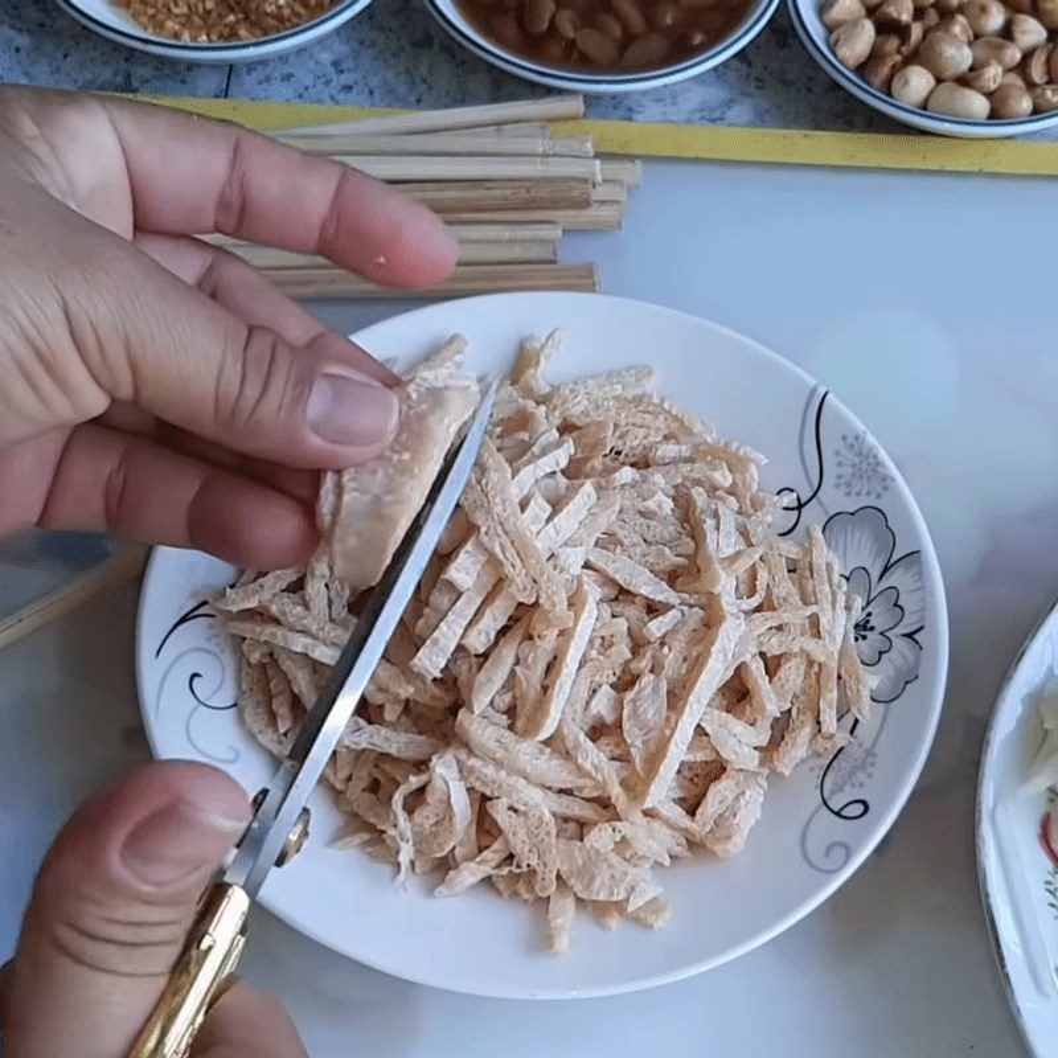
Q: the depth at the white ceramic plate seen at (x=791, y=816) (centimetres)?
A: 44.2 cm
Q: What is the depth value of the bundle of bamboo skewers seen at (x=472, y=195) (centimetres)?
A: 53.1 cm
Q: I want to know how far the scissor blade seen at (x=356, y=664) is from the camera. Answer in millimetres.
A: 402 mm
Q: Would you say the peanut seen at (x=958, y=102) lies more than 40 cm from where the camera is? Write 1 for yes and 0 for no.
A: 1
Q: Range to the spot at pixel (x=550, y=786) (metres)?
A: 0.444 m
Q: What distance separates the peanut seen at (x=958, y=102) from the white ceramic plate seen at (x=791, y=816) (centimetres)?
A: 23.5 cm
